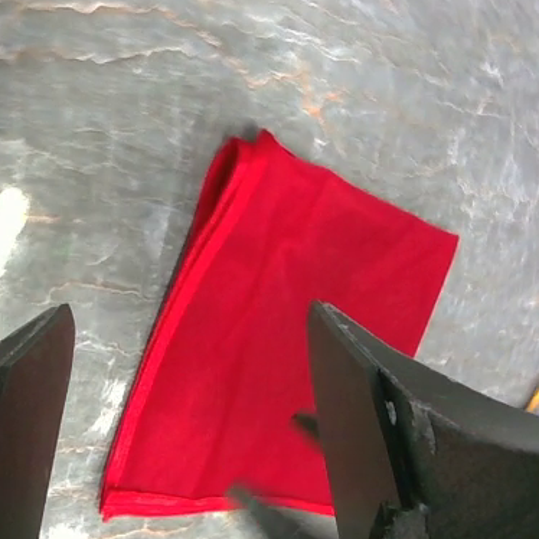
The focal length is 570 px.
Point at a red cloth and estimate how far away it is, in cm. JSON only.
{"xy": [284, 235], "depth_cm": 33.5}
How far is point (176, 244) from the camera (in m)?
0.308
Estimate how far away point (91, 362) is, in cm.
29.8
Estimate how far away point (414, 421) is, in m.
0.080
